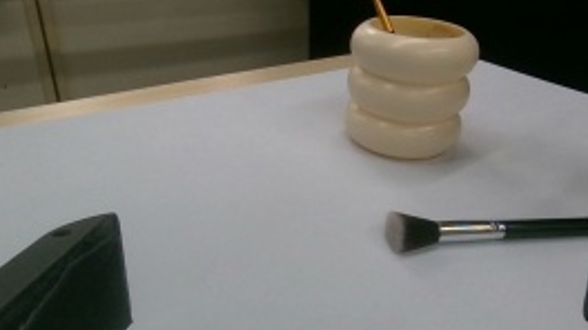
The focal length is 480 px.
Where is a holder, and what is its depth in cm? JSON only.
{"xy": [413, 88], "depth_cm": 36.7}
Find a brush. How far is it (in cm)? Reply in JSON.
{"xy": [486, 230], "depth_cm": 30.3}
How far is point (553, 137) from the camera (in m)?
0.46
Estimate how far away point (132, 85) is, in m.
1.58
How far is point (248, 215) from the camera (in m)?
0.32
